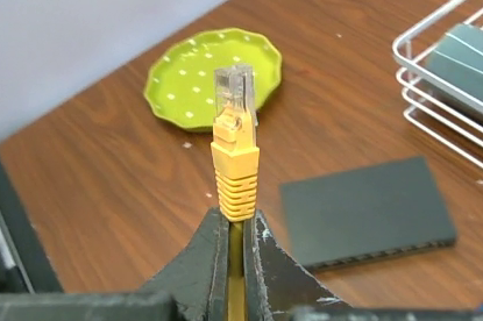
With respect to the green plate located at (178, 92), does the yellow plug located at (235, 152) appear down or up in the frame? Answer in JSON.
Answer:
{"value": "down"}
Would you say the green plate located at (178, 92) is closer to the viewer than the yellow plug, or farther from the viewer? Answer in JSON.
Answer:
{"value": "farther"}
